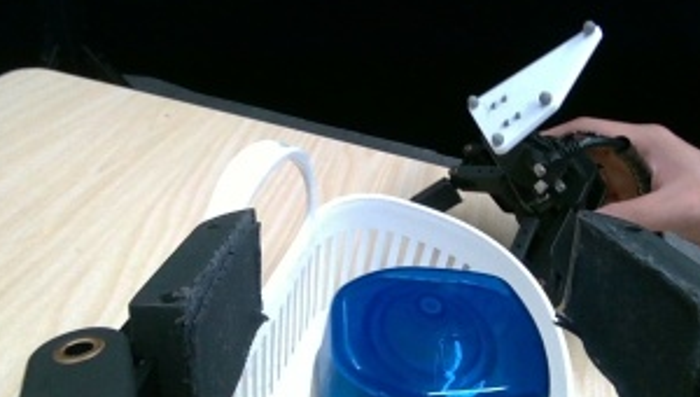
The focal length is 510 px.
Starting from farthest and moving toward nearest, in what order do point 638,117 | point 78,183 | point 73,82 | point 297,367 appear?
1. point 638,117
2. point 73,82
3. point 78,183
4. point 297,367

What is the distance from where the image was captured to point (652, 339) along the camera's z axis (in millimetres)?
75

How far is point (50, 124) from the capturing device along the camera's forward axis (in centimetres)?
43.1

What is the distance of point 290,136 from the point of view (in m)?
0.468

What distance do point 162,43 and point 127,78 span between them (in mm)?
162

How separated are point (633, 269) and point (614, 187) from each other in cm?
25.9

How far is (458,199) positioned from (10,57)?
146.3cm

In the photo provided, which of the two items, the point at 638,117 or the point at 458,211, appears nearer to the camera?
the point at 458,211

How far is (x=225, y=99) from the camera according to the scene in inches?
62.07

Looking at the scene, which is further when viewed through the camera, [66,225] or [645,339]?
[66,225]

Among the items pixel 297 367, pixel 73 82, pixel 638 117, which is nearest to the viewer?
pixel 297 367

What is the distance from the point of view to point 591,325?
9.2 centimetres

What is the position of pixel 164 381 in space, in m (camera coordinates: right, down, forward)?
(-0.026, 0.025, 0.070)

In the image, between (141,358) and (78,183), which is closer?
(141,358)

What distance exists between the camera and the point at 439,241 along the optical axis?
0.238m

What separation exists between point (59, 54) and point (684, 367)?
158.6cm

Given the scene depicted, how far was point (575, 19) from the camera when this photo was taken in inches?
45.53

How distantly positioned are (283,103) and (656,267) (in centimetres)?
149.9

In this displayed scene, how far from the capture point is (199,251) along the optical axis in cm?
8.2

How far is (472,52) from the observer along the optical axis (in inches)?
49.76

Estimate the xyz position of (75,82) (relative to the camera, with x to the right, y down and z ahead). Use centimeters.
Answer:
(-26.1, -11.0, 49.4)

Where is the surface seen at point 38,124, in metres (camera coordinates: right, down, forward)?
(-0.257, -0.061, 0.429)
